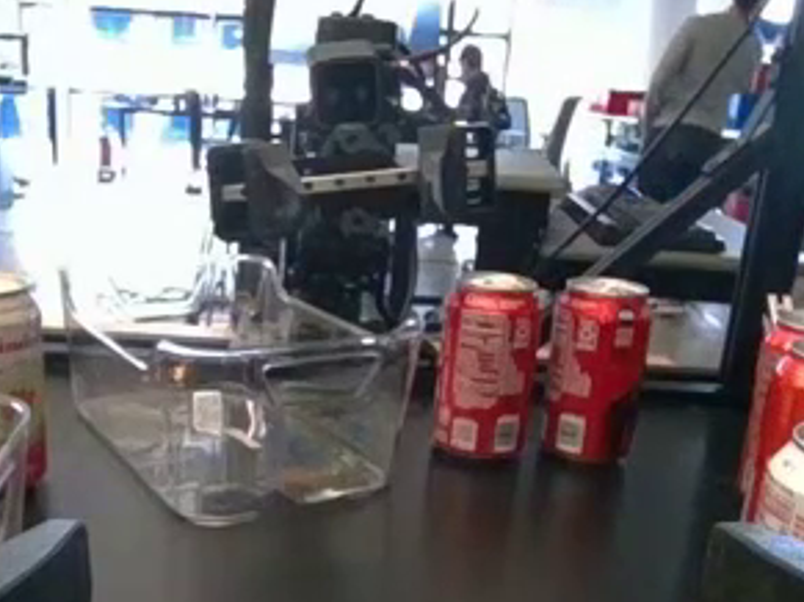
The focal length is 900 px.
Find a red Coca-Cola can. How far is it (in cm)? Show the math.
Position in the image: (484, 360)
Edges: (480, 458), (494, 273)
Size in the image = √((494 - 480)² + (458 - 273)²) = 186 px
True size ≈ 11.9 cm
Depth = focal length × true size / size in the image = 900 × 11.9 / 186 = 57.6 cm
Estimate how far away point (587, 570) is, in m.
0.459
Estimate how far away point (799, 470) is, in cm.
32.2
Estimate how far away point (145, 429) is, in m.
0.511
